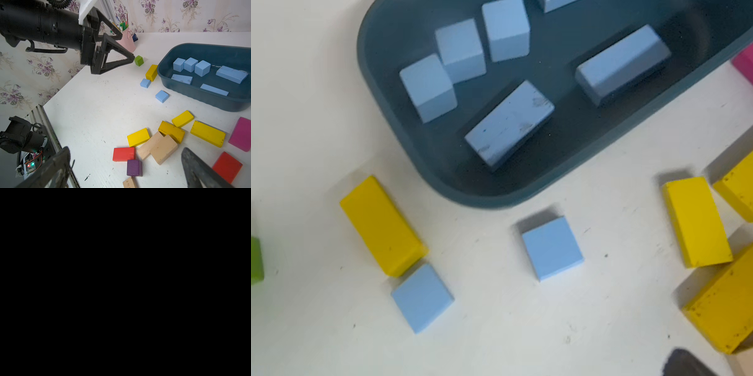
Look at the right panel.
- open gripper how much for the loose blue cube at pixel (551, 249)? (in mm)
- Roughly 31 millimeters.
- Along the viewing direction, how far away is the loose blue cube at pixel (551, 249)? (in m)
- The depth is 0.260 meters.
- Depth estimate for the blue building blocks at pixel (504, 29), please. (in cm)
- Roughly 30.2 centimeters from the viewpoint.
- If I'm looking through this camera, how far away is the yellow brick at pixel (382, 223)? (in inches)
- That's 10.5 inches.
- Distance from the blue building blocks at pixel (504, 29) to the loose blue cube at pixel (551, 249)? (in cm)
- Looks like 14.6 centimeters.
